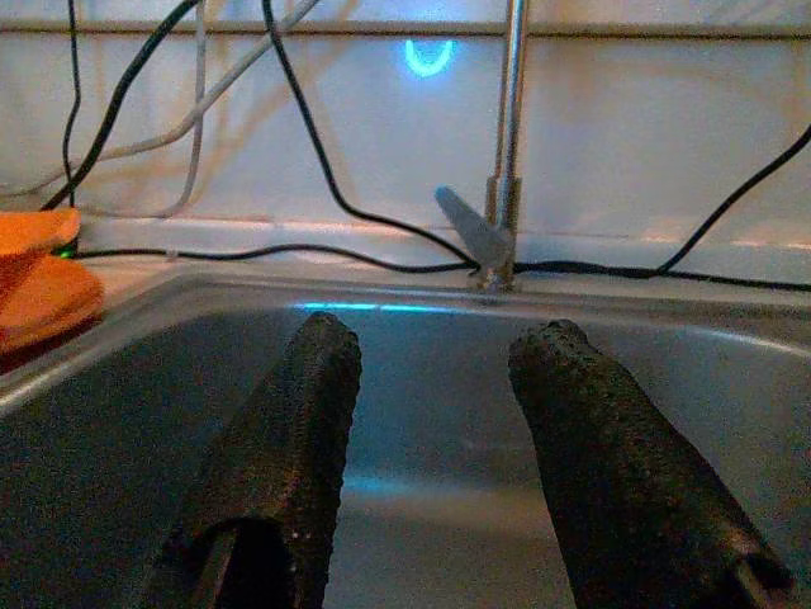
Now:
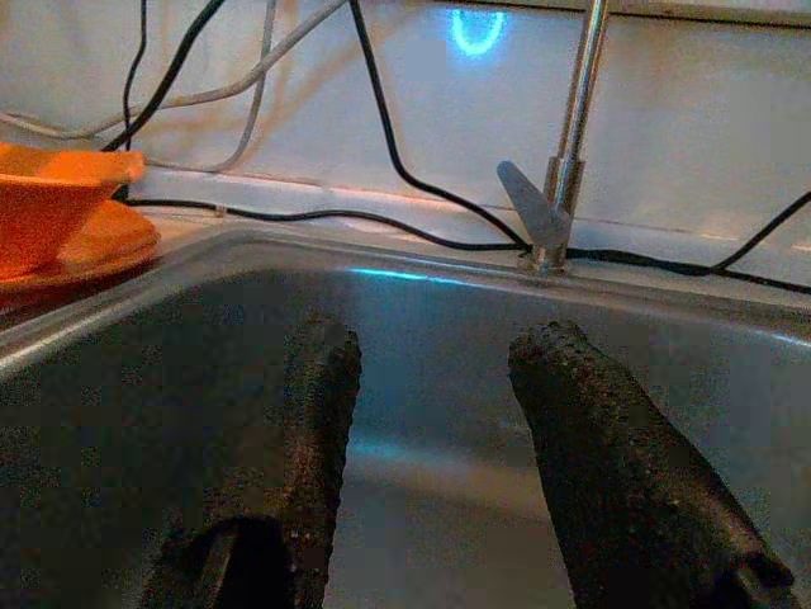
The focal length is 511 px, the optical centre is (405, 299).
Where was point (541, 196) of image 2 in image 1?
[480, 216]
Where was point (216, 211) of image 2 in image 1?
[166, 256]
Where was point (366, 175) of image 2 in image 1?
[315, 208]
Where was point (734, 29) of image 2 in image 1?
[649, 43]
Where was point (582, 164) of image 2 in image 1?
[519, 181]
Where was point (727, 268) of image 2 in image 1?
[671, 269]
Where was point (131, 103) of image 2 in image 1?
[71, 156]
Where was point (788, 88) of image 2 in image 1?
[706, 94]
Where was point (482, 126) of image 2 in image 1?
[421, 151]
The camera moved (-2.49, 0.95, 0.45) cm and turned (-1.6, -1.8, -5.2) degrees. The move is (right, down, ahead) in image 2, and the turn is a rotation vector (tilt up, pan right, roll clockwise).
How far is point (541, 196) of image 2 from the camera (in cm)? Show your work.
Match in image 1: (480, 216)
Lens distortion: small
Without the rotation = (480, 216) rotated by (1.6, 1.8, 5.2) degrees = (505, 209)
Shift in x = 505 - 541 = -36 px
Pixels from centre = 505 - 405 = 100 px
Depth = (focal length * move right - pixels from centre * move ahead) / shift = (511 * (-2.49) - 100 * 0.45) / (-36) = (-1272.39 - 45) / (-36) = -1317.39 / (-36) = 36.6 cm
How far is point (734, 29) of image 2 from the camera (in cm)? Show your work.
Match in image 1: (649, 43)
Lens distortion: small
Without the rotation = (649, 43) rotated by (1.6, 1.8, 5.2) degrees = (696, 45)
Shift in x = 696 - 734 = -38 px
Pixels from centre = 696 - 405 = 291 px
Depth = (focal length * move right - pixels from centre * move ahead) / shift = (511 * (-2.49) - 291 * 0.45) / (-38) = (-1272.39 - 130.95) / (-38) = -1403.34 / (-38) = 36.9 cm
